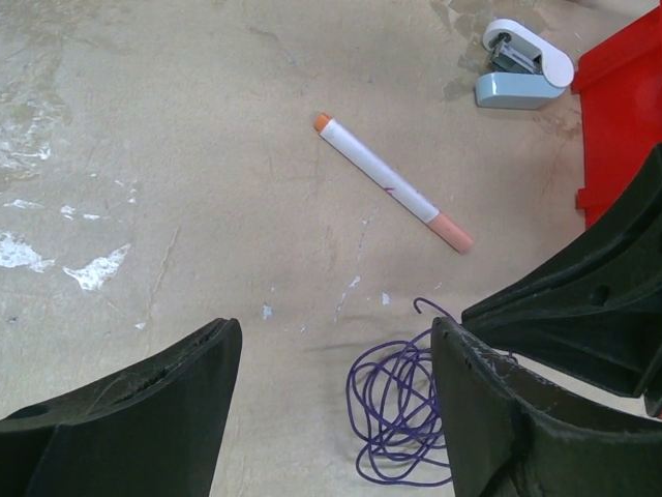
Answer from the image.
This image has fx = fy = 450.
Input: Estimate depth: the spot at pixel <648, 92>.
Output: 268 millimetres
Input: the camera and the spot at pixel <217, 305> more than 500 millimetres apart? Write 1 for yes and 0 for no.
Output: 0
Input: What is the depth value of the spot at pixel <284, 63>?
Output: 268 millimetres
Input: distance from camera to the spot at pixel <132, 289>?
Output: 233 millimetres
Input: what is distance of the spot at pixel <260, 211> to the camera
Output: 254 millimetres
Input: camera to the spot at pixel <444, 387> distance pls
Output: 123 millimetres
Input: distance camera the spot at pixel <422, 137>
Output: 288 millimetres
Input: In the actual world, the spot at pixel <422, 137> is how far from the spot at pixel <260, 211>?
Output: 117 millimetres
